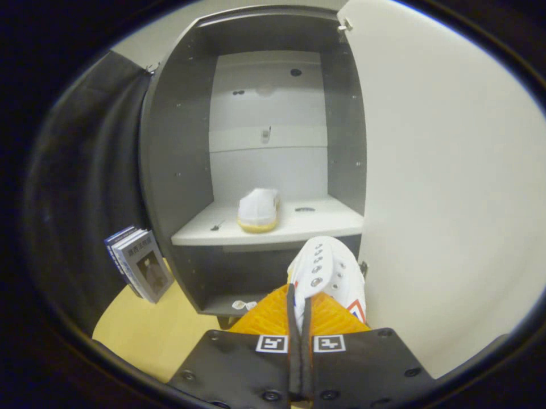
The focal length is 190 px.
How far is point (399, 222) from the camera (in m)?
0.209
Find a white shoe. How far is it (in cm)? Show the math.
Location: (259, 203)
Edge pixels: (238, 208), (277, 212)
Apparent span = √((277 − 238)² + (212 − 208)²) = 39 px
Actual span ≈ 5.7 cm
Distance = focal length × actual span ÷ apparent span = 190 × 5.7 ÷ 39 = 27.8 cm
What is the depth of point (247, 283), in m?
0.397
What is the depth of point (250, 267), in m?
0.461
